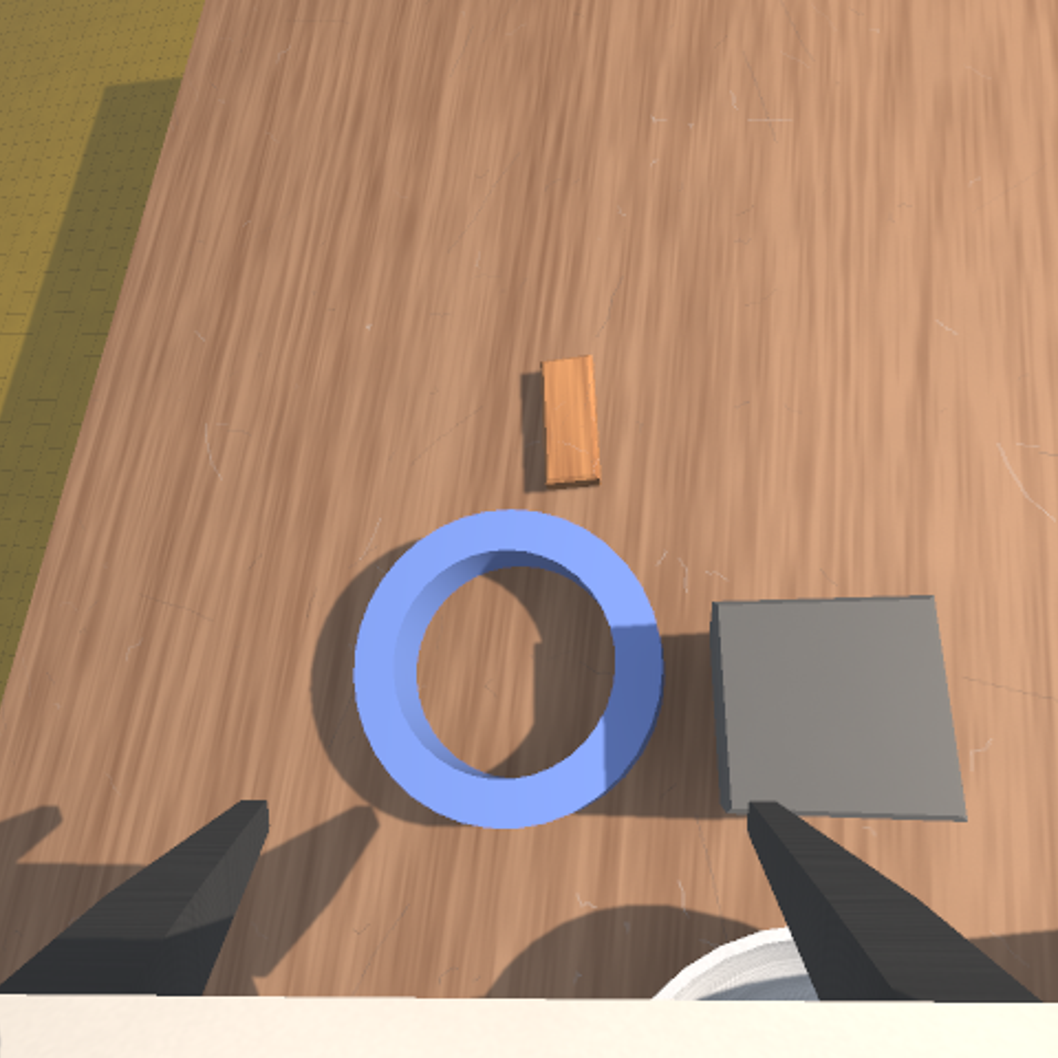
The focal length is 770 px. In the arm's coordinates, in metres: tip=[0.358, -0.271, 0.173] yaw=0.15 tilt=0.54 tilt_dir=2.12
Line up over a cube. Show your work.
Cube: at (834, 708)
Spot straight below the gripper: (574, 796)
Error right in the picture: about 0.072 m
Error up in the picture: about 0.023 m
Picture right, in the arm's axes = (cos(yaw), sin(yaw)) = (cos(0.15), sin(0.15)) = (0.989, 0.149)
Picture up, in the arm's axes = (-sin(yaw), cos(yaw)) = (-0.149, 0.989)
Move = error right * picture right + error up * picture up = 0.072 * (0.989, 0.149) + 0.023 * (-0.149, 0.989) = (0.068, 0.033) m
Target = tip + move = (0.358, -0.271) + (0.068, 0.033) = (0.426, -0.238) m
Length of the move = sqrt(0.068^2 + 0.033^2) = 0.076 m
Lined up to begin with (within 0.02 m)? 0.076 >= 0.02, so no
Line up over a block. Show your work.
Block: at (569, 424)
Spot straight below the gripper: (574, 796)
Error right in the picture: about 0.001 m
Error up in the picture: about 0.132 m
Picture right, in the arm's axes = (cos(yaw), sin(yaw)) = (cos(0.15), sin(0.15)) = (0.989, 0.149)
Picture up, in the arm's axes = (-sin(yaw), cos(yaw)) = (-0.149, 0.989)
Move = error right * picture right + error up * picture up = 0.001 * (0.989, 0.149) + 0.132 * (-0.149, 0.989) = (-0.019, 0.131) m
Target = tip + move = (0.358, -0.271) + (-0.019, 0.131) = (0.339, -0.140) m
Length of the move = sqrt((-0.019)^2 + 0.131^2) = 0.132 m
Lined up to begin with (within 0.02 m)? 0.132 >= 0.02, so no
